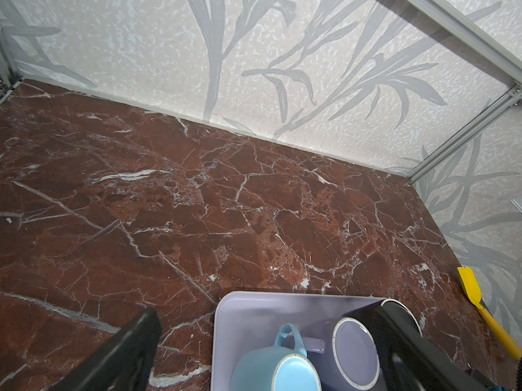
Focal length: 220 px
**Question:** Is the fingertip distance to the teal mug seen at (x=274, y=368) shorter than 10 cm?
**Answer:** no

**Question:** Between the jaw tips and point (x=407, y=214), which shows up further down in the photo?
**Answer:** the jaw tips

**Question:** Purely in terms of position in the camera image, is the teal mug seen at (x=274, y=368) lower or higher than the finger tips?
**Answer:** lower

